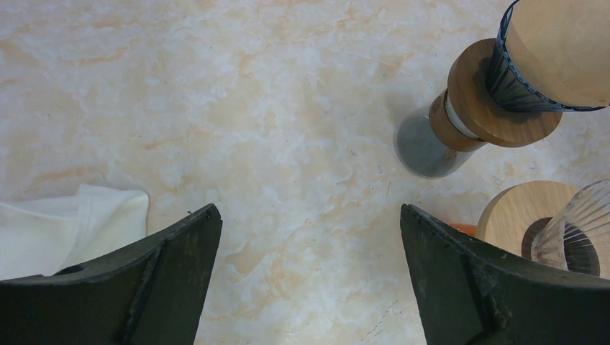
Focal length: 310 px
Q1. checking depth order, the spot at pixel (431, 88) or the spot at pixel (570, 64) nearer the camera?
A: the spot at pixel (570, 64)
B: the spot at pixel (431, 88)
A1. A

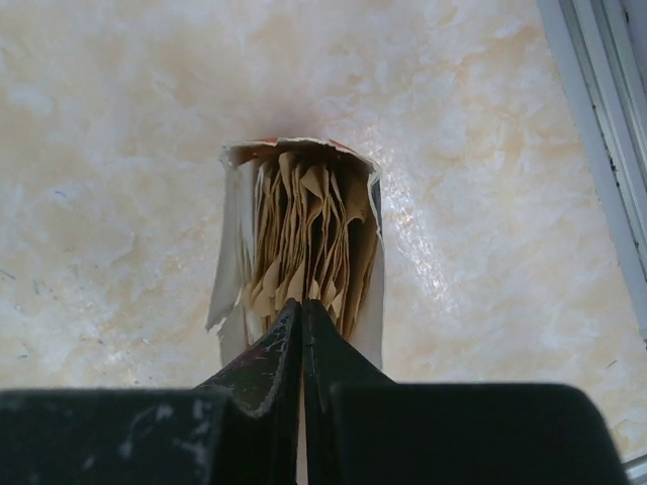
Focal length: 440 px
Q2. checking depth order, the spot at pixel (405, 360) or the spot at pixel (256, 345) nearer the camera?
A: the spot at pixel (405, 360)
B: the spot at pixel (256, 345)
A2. B

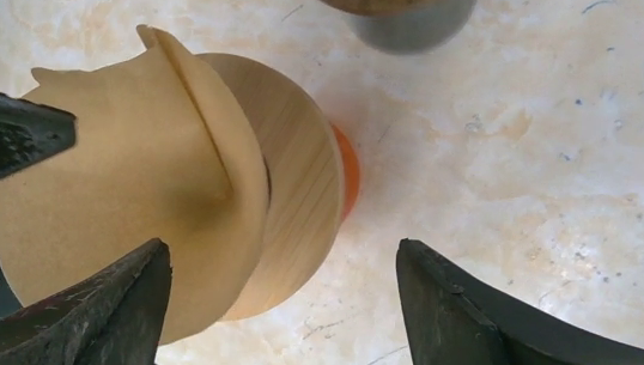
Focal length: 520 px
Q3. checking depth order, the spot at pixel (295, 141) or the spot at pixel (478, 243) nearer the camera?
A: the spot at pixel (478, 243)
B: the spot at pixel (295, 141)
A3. B

